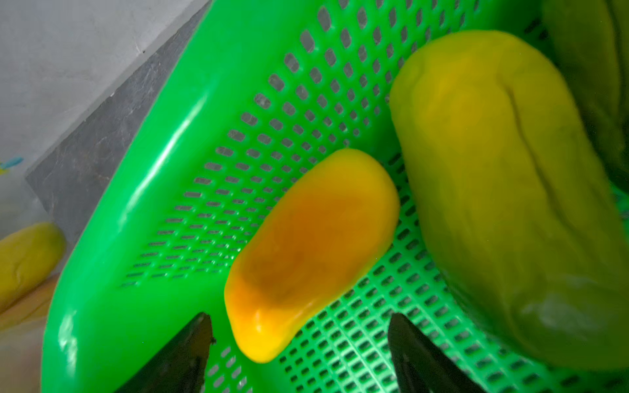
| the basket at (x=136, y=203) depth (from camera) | 79 mm. |
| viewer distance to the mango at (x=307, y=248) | 92 mm. |
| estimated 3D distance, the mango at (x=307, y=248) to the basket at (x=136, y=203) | 65 mm. |
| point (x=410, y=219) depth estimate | 119 mm. |
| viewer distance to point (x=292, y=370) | 151 mm. |
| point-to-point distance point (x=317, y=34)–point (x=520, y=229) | 85 mm. |
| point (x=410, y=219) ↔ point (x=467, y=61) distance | 71 mm. |
